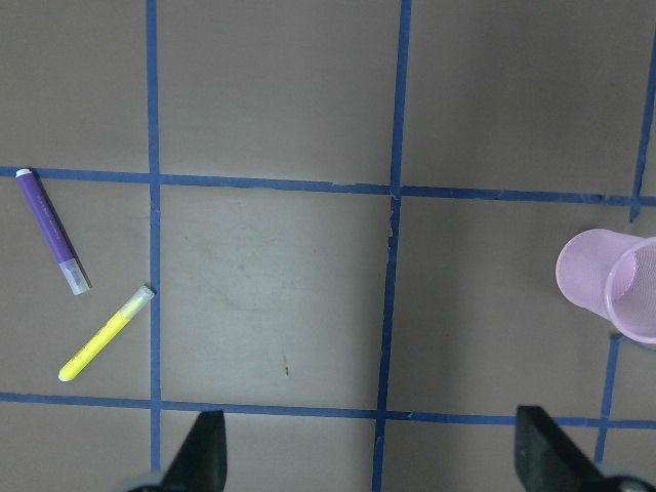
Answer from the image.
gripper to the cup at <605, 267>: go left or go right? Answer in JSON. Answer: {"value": "right"}
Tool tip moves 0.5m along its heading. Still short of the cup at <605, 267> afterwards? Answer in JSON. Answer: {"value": false}
